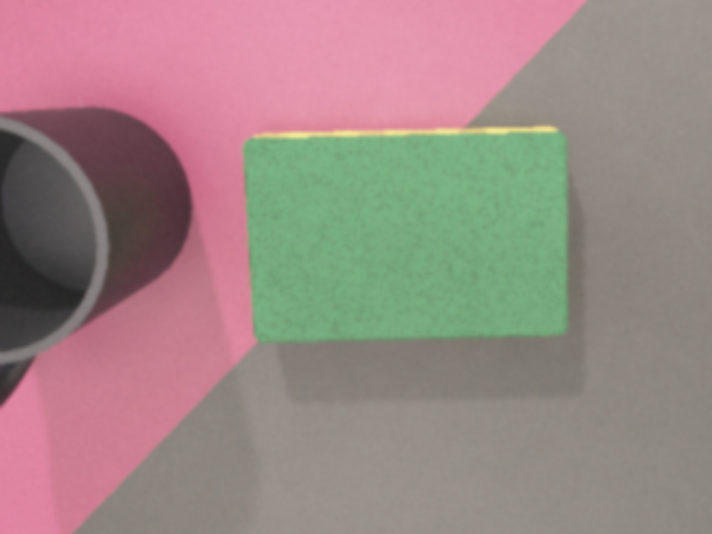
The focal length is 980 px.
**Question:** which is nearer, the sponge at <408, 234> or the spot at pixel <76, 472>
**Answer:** sponge at <408, 234>

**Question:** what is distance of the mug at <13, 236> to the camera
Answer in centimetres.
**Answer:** 37

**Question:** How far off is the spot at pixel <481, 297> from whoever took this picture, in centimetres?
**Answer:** 33

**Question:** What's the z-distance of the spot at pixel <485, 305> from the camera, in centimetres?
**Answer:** 33

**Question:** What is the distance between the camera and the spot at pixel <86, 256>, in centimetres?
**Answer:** 37

